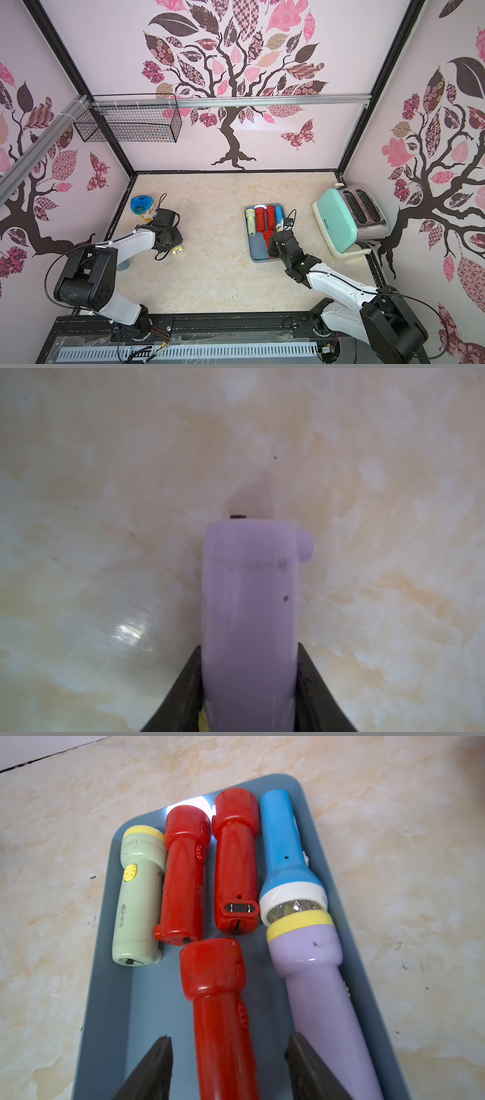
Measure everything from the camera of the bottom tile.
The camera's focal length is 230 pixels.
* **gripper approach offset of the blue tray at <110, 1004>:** 71 mm
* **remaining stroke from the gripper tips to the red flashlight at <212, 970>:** 57 mm
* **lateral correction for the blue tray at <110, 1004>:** Left
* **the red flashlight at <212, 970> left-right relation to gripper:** Left
